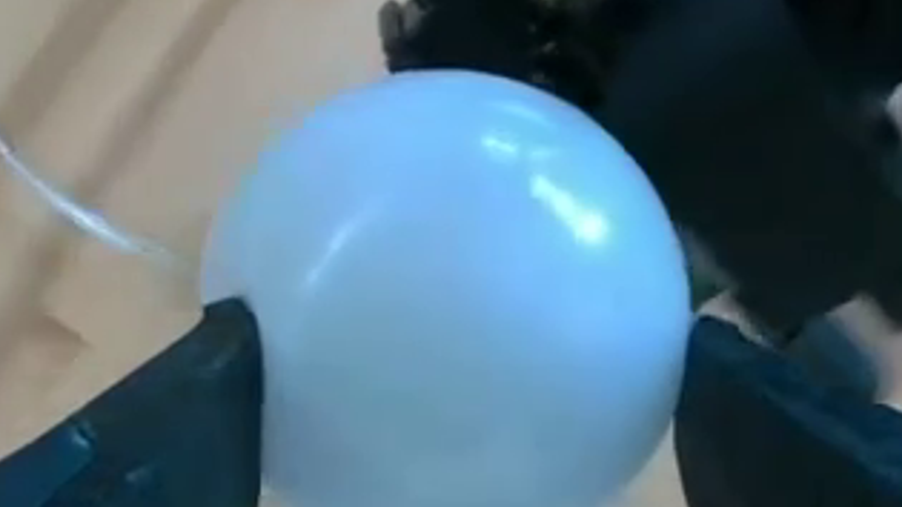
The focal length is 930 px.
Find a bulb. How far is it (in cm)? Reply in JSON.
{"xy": [442, 244], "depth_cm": 9.5}
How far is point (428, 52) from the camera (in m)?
0.189
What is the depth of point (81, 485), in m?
0.066
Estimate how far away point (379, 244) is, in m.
0.096
